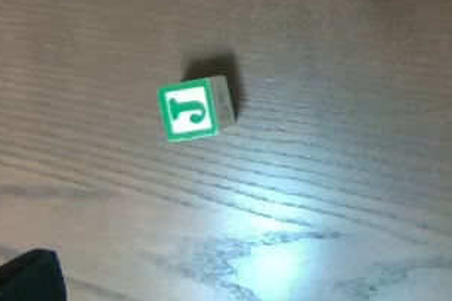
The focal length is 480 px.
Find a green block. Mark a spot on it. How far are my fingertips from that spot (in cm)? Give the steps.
Where the fingertips would meet: at (273, 277), depth ≈ 9.5 cm
Green block: at (197, 112), depth ≈ 24.7 cm
Forward = object depth - fingertip depth = 24.7 - 9.5 = 15.2 cm
Right of the fingertips ≈ -4.1 cm
Down from the fingertips ≈ -3.1 cm
Straight-line distance = √(forward² + right² + down²) = √(15.2² + (-4.1)² + (-3.1)²) = 16.0 cm
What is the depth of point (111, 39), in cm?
28.8
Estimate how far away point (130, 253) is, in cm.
30.1
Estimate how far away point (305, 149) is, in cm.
27.2
